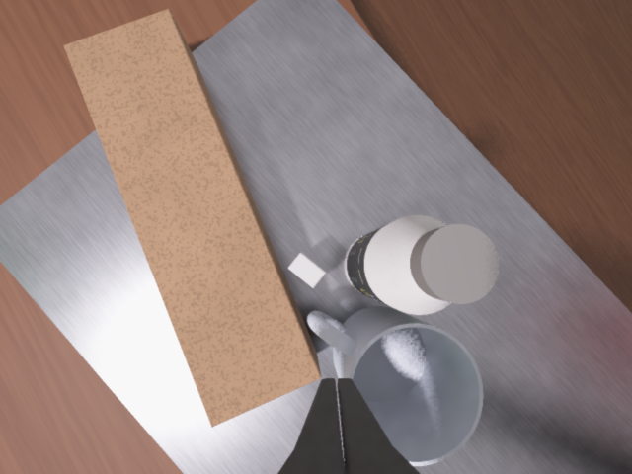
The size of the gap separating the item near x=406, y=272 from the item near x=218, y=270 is 4.4 cm.
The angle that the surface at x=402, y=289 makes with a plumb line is 23 deg.
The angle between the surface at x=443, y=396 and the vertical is 0 deg.
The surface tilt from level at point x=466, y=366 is 90 deg.
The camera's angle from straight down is 6 deg.
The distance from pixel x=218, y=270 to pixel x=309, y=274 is 5.6 cm.
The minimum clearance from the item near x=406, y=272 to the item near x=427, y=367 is 0.7 cm.
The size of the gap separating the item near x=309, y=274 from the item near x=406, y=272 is 1.9 cm.
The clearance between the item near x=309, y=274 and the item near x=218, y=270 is 0.7 cm.
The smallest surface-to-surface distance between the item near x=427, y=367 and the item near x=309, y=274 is 1.6 cm.
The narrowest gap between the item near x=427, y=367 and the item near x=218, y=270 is 0.5 cm.
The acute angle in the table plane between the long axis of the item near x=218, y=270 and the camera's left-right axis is 67 deg.
